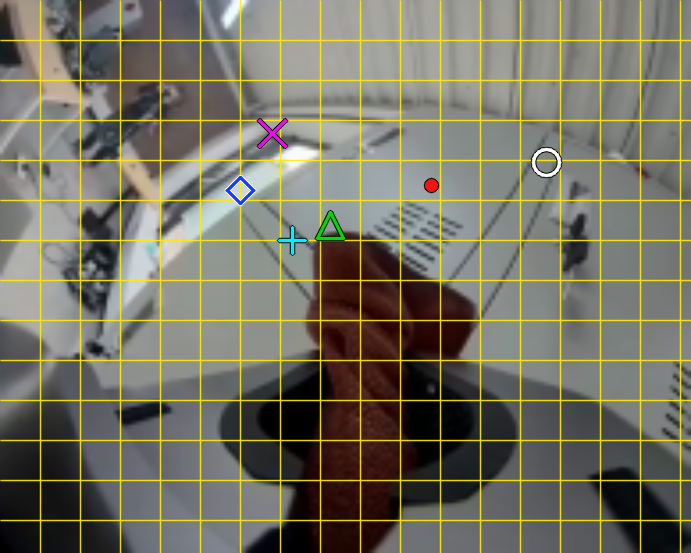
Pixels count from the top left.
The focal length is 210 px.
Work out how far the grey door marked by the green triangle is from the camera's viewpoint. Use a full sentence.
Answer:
The range from the camera to the grey door marked by the green triangle is 7.4 inches.
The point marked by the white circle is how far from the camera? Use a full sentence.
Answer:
The point marked by the white circle is at a depth of 6.3 inches.
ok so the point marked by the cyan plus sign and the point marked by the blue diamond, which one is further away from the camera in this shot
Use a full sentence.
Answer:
Seen from the camera, of the point marked by the cyan plus sign and the point marked by the blue diamond the further one is the point marked by the blue diamond.
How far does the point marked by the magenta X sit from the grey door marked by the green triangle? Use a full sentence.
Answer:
distance from the grey door marked by the green triangle to the point marked by the magenta X is roughly 162.4 inches
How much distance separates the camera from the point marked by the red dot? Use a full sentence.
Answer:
The z-distance from the camera to the point marked by the red dot is 7.2 inches.
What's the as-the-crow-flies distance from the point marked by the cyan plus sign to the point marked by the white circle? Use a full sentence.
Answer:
Going straight from the point marked by the cyan plus sign to the point marked by the white circle covers 12.2 inches.
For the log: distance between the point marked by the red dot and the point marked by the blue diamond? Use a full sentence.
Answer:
The 3D distance between the point marked by the red dot and the point marked by the blue diamond comes to 95.8 inches.
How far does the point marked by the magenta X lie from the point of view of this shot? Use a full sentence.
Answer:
The depth of the point marked by the magenta X is 124.6 inches.
